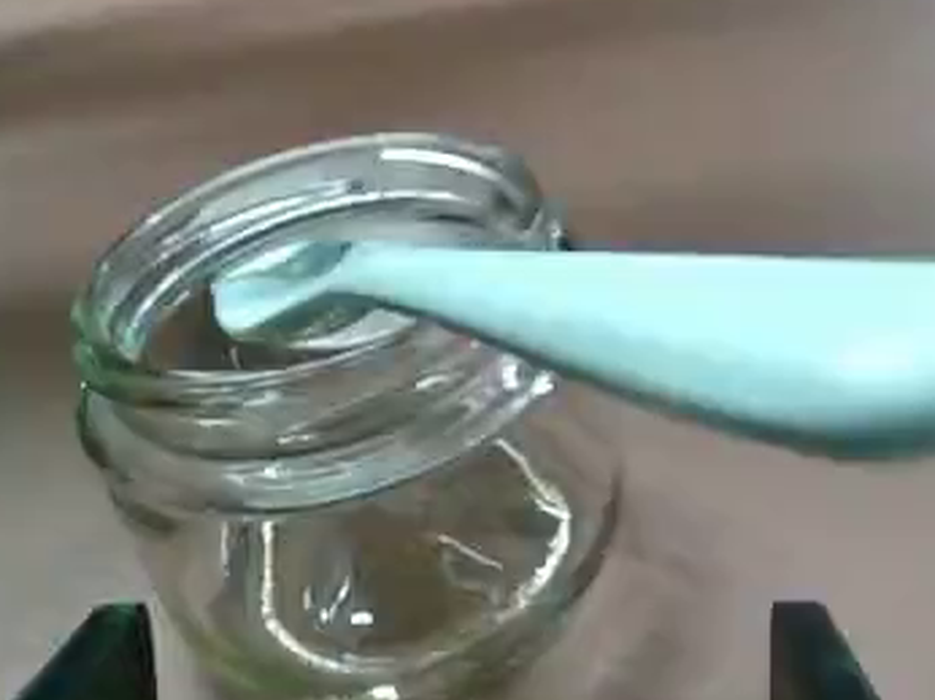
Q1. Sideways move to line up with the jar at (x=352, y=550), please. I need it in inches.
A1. Left by 0.8 inches.

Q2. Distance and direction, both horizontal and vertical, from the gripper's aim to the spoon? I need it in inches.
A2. Right by 1.2 inches and up by 2.2 inches.

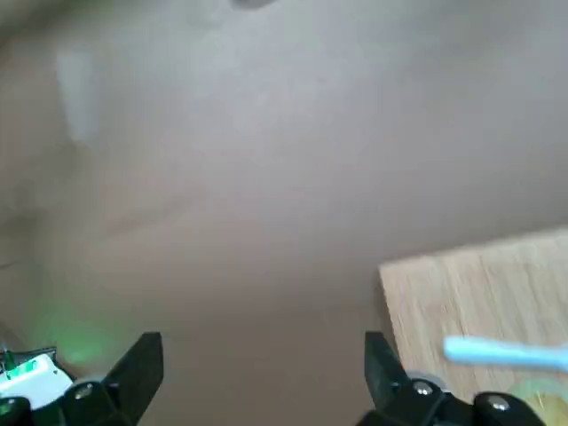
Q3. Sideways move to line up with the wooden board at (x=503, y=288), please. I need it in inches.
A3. Right by 9.5 inches.

